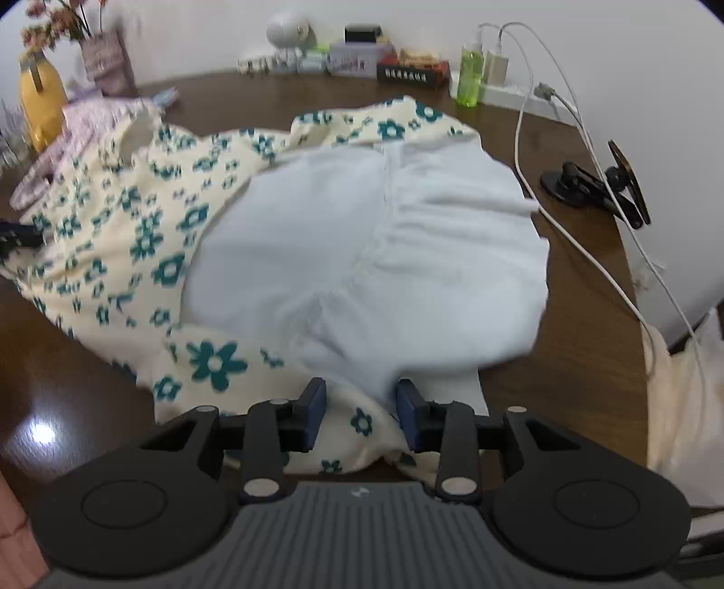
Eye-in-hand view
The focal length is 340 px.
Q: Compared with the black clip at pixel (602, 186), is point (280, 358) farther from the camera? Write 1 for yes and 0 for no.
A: 0
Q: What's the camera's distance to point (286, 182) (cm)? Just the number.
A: 28.0
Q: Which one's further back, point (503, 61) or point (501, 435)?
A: point (503, 61)
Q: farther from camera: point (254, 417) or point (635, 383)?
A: point (635, 383)
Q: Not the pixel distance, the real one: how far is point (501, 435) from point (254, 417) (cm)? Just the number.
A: 6.8
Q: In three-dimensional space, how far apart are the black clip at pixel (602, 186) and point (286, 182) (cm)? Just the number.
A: 31.9
